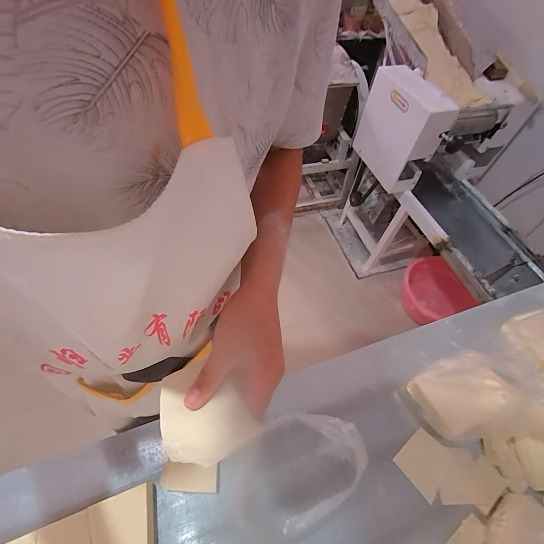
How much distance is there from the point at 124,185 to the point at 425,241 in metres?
1.914

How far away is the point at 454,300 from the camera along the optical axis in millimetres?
1571

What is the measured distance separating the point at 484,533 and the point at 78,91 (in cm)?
75.6

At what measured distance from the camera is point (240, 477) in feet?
1.638

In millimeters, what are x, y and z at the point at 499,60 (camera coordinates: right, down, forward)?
(829, -771, 1040)

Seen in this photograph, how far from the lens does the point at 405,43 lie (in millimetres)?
1111

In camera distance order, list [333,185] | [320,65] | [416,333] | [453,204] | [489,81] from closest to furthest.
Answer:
[320,65], [416,333], [489,81], [453,204], [333,185]

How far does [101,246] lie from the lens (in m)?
0.148

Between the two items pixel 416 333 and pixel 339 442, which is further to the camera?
pixel 416 333

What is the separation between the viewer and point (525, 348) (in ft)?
2.050

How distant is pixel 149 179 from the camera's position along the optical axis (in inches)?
7.80

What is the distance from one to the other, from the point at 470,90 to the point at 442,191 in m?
0.431

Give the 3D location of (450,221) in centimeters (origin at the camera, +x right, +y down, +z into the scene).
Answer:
(85.2, -24.3, 136.1)

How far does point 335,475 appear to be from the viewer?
0.497m

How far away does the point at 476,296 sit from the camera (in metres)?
1.036

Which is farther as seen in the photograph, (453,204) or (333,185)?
(333,185)

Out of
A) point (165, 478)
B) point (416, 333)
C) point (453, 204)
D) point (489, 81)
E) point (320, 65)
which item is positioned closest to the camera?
point (320, 65)

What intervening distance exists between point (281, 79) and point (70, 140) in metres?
0.169

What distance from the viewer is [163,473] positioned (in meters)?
0.486

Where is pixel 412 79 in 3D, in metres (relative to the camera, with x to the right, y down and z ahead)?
(0.548, -0.752, 1.116)

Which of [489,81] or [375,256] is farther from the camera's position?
[375,256]

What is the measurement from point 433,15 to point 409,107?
1.848 ft

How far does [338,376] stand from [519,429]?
33.8 centimetres
